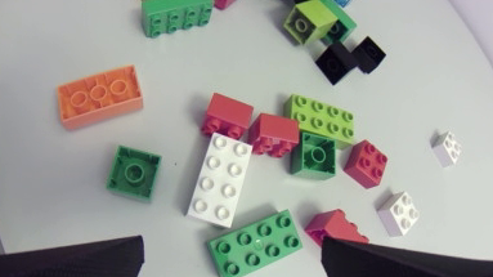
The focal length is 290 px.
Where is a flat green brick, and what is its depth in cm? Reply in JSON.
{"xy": [255, 246], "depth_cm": 19.9}
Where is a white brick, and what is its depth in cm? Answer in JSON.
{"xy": [219, 179], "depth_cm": 20.5}
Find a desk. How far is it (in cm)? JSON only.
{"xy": [44, 170], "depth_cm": 19.0}
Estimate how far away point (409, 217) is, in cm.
24.2
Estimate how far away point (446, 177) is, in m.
0.298
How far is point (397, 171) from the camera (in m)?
0.275
